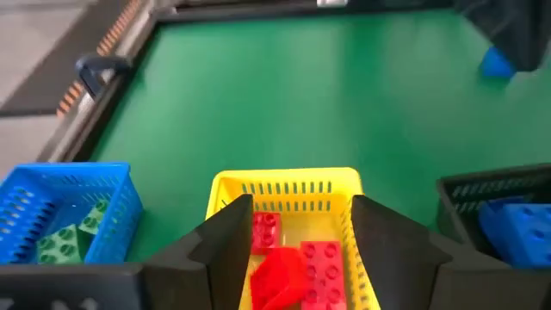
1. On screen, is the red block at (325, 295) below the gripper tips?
Yes.
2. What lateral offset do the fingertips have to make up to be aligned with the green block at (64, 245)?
19.4 cm to the left, roughly.
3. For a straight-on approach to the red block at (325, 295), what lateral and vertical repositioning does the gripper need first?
About 2.3 cm to the right and 10.2 cm down.
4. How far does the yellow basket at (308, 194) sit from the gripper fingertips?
It's 12.2 cm.
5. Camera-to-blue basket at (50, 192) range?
Estimated at 27.5 cm.
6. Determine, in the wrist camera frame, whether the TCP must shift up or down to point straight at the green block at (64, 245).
The answer is down.
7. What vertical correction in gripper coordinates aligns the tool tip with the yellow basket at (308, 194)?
The gripper's vertical error to the yellow basket at (308, 194), expressed in its own frame, is 5.1 cm down.
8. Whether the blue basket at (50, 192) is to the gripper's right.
no
